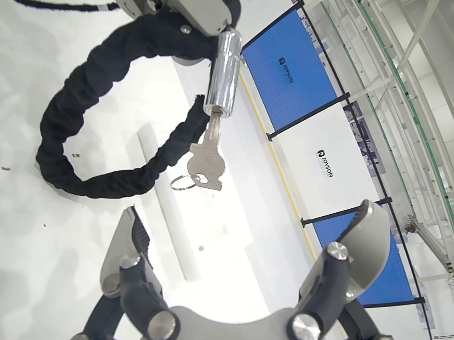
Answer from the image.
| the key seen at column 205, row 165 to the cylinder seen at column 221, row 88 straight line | 51 millimetres |
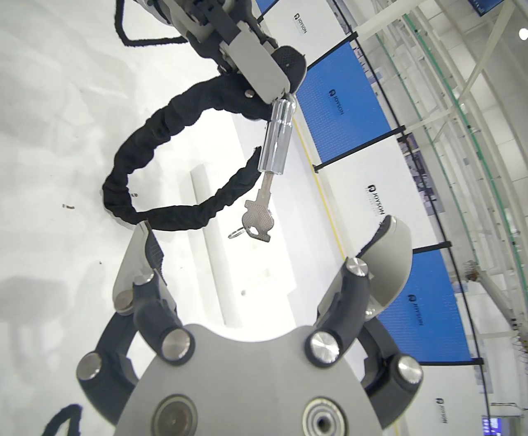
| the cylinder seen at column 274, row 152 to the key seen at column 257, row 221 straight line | 54 millimetres |
